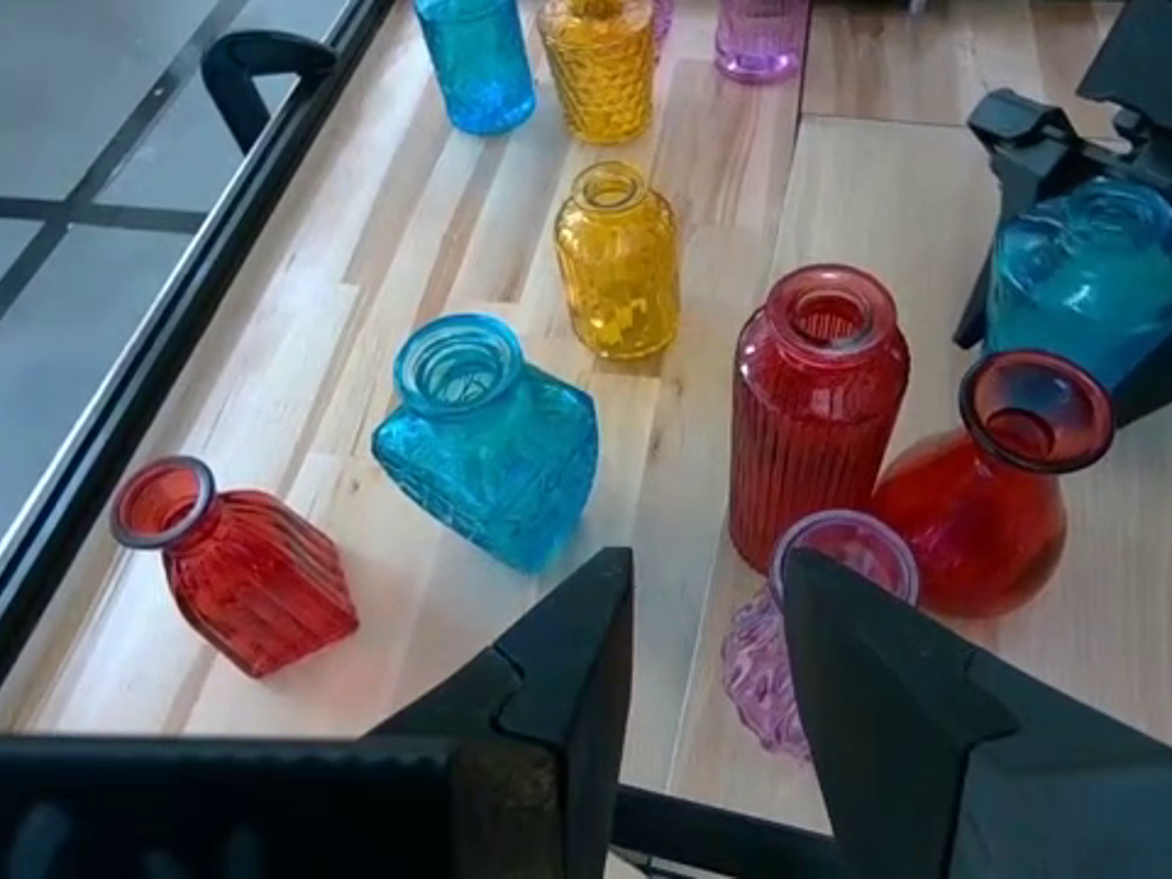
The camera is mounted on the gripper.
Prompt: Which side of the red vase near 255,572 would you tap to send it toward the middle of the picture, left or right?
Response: Left.

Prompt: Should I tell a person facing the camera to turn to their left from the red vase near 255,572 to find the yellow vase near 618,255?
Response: Yes.

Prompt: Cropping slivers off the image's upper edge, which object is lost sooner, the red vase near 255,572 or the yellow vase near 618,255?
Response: The yellow vase.

